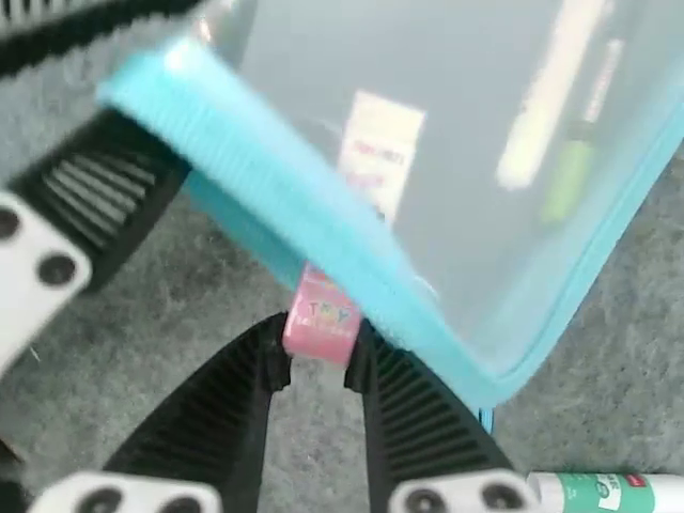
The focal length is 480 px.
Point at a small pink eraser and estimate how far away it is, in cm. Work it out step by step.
Position in the image: (324, 320)
Endpoints: (291, 306), (359, 326)
Size in the image = √((359 − 291)² + (326 − 306)²) = 71 px
True size ≈ 1.7 cm
Depth = focal length × true size / size in the image = 480 × 1.7 / 71 = 11.5 cm
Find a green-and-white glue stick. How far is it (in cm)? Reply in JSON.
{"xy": [563, 492], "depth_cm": 24.4}
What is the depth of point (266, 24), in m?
0.184
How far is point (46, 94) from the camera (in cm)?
19.0
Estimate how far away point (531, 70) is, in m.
0.193
